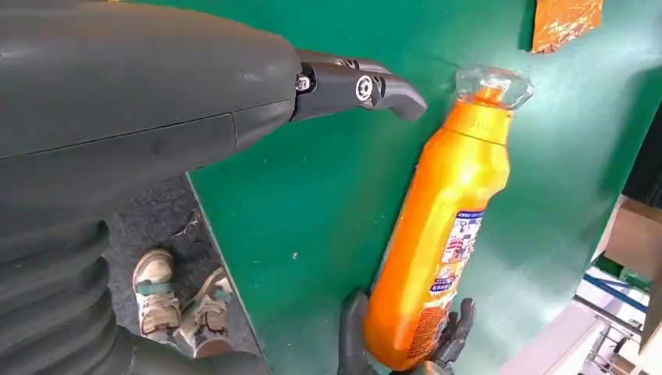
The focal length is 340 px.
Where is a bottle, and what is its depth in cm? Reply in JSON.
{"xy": [463, 169], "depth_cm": 27.2}
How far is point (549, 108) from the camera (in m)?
0.39
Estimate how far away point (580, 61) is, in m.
0.39
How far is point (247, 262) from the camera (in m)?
0.26
